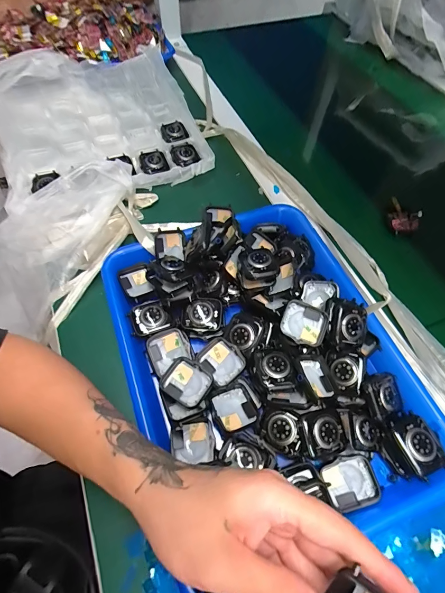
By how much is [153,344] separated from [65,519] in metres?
0.260

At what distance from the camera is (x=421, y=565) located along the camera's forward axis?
256 mm

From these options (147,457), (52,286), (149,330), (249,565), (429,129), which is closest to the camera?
(249,565)

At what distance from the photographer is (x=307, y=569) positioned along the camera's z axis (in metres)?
0.193

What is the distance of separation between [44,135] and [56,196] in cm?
16.6

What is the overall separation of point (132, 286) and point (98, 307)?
0.202 ft

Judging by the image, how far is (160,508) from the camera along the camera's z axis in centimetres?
19.0

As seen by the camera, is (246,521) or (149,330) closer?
(246,521)

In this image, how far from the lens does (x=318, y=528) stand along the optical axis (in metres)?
0.173

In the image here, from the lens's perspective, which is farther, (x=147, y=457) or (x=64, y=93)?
(x=64, y=93)

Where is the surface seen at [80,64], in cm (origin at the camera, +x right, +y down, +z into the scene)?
(-24.6, -40.3, 56.9)

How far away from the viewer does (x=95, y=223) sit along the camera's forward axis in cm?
40.5

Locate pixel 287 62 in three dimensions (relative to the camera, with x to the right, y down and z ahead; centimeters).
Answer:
(16.2, -58.3, 81.5)

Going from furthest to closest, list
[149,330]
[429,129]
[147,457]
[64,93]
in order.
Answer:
[429,129]
[64,93]
[149,330]
[147,457]

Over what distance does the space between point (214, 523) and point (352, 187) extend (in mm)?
1078

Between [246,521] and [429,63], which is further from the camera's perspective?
[429,63]

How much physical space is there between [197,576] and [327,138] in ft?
3.468

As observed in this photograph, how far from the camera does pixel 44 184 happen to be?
42.8cm

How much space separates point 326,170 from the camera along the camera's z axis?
1.054m

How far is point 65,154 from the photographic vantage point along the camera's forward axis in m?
0.484

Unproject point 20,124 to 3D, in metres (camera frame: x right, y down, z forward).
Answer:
(-0.319, -0.271, 0.518)

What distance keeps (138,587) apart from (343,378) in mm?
233

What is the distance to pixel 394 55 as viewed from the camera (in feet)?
2.065
